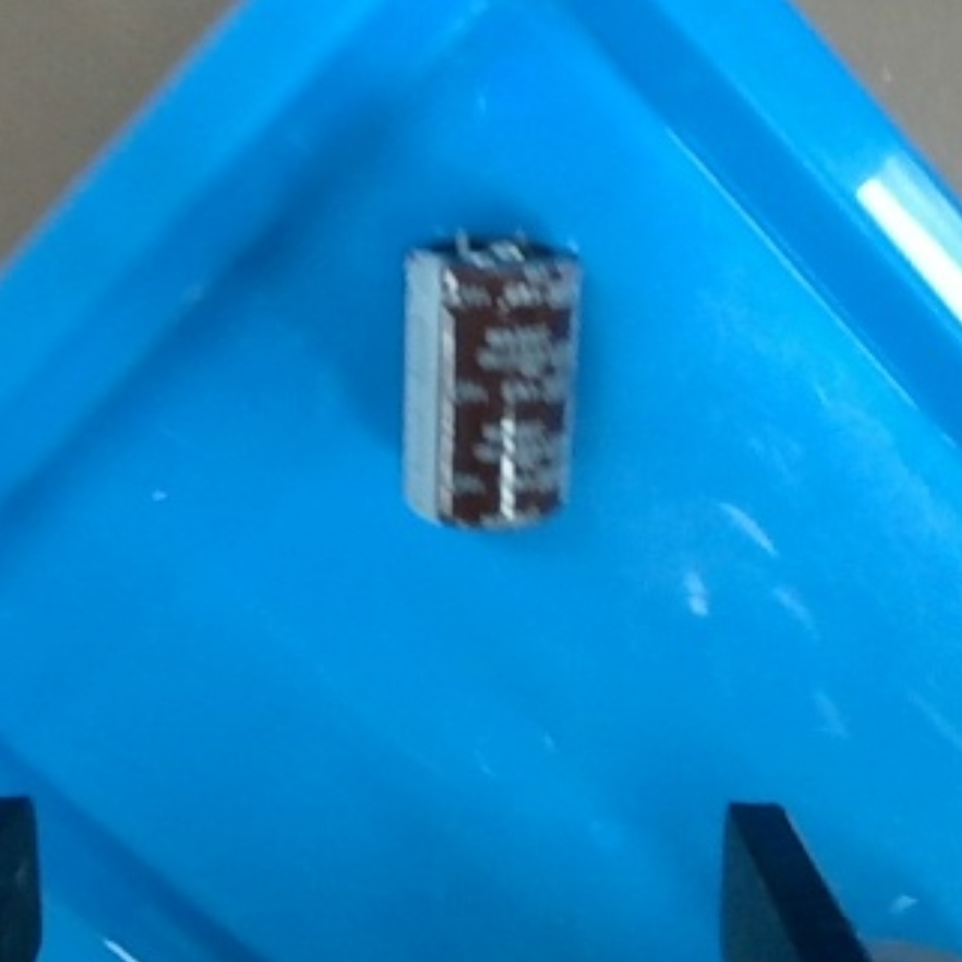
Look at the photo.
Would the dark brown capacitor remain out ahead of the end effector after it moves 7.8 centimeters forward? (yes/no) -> No
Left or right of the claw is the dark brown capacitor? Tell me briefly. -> I'd say right.
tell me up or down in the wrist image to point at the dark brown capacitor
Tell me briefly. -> Up, in the camera frame.
